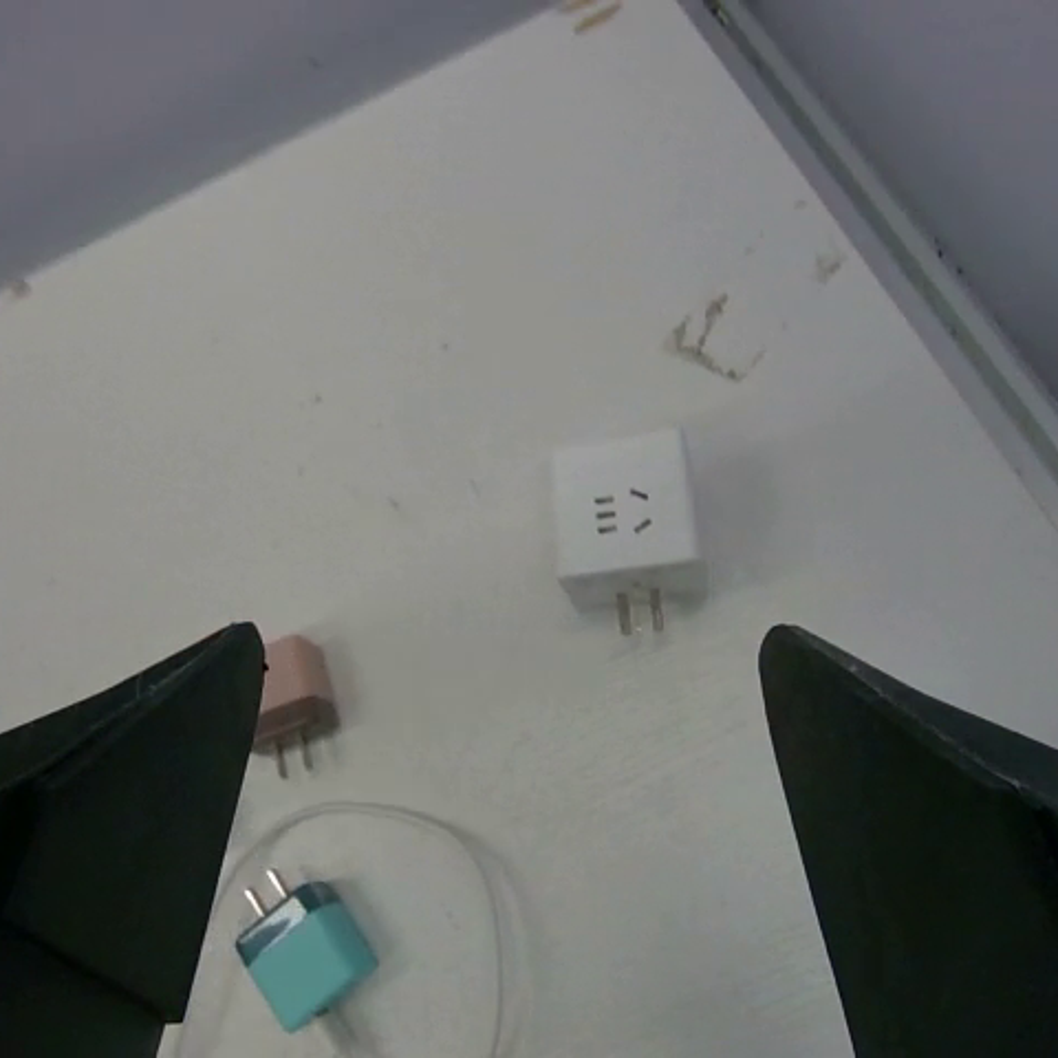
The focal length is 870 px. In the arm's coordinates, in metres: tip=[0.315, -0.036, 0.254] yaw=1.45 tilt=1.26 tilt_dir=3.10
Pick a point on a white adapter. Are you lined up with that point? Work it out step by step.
White adapter: pixel (627, 519)
Spot straight below the gripper: (650, 788)
Error right in the image: about 0.003 m
Error up in the image: about 0.097 m
Image right, in the arm's axes = (cos(yaw), sin(yaw)) = (cos(1.45), sin(1.45)) = (0.121, 0.993)
Image up, in the arm's axes = (-sin(yaw), cos(yaw)) = (-0.993, 0.121)
Move = error right * image right + error up * image up = 0.003 * (0.121, 0.993) + 0.097 * (-0.993, 0.121) = (-0.096, 0.015) m
Target = tip + move = (0.315, -0.036) + (-0.096, 0.015) = (0.219, -0.021) m
Distance to move = sqrt((-0.096)^2 + 0.015^2) = 0.097 m
Lined up (within 0.02 m)? 0.097 >= 0.02, so no
